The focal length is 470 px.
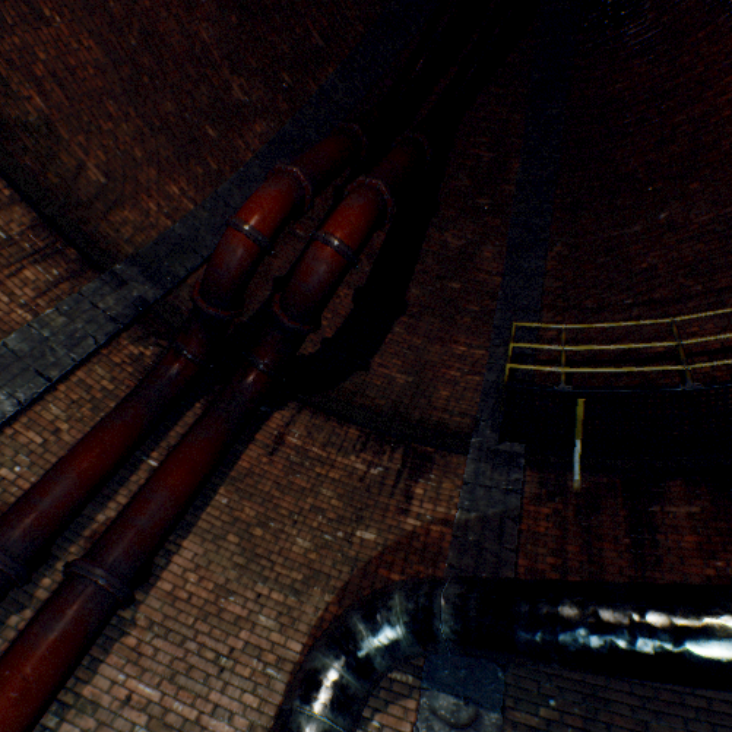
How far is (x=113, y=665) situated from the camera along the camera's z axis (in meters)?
3.79

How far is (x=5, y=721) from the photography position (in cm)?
286

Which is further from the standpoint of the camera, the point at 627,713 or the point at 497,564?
the point at 497,564

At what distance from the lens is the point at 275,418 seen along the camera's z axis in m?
6.27

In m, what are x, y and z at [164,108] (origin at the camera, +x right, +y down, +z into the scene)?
(-3.30, -4.15, 7.75)

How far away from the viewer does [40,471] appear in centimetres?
457

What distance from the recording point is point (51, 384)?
5010 mm

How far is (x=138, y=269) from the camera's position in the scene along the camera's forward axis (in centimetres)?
646

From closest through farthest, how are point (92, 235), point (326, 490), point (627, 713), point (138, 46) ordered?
point (627, 713) < point (326, 490) < point (92, 235) < point (138, 46)

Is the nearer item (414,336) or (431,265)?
(414,336)

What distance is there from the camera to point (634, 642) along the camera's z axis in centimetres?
288

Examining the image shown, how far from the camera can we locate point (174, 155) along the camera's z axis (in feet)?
25.4

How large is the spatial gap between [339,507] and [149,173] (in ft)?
19.5

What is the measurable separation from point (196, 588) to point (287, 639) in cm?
104

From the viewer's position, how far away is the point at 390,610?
3.75m

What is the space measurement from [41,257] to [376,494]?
5.16 metres

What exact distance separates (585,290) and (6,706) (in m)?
8.60

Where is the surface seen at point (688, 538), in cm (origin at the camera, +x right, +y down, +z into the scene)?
(323, 175, 478)

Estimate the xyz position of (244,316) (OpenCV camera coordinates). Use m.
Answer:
(-1.91, -0.75, 7.29)

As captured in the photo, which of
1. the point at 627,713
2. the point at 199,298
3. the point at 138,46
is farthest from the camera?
the point at 138,46

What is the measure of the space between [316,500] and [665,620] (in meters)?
3.59

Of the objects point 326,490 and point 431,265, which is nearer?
point 326,490

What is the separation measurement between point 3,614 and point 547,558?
5213 mm
